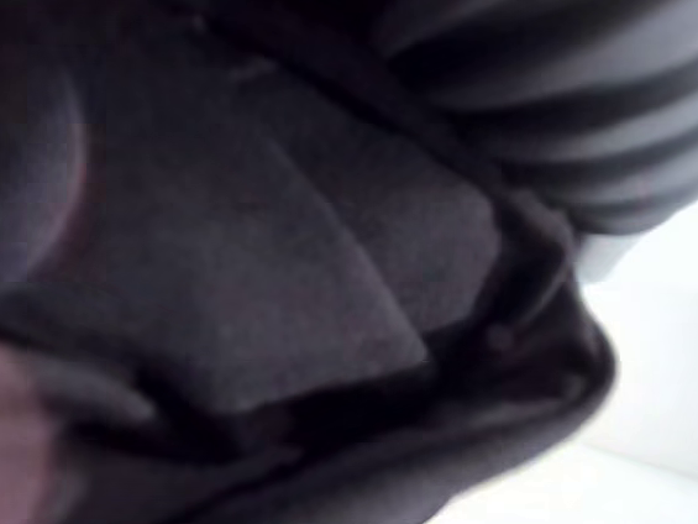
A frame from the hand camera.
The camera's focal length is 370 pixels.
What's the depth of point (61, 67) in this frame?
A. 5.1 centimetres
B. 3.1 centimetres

A.

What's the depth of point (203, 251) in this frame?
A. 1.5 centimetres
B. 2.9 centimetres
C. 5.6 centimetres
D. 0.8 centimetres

C.

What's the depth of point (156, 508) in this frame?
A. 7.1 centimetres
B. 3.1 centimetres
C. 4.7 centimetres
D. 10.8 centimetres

C.

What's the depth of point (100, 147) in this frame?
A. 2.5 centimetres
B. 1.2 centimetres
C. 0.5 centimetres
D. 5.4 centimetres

D.

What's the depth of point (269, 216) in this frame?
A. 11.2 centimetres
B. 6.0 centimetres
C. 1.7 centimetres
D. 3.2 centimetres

B.

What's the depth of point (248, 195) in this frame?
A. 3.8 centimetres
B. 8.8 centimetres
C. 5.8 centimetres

C.

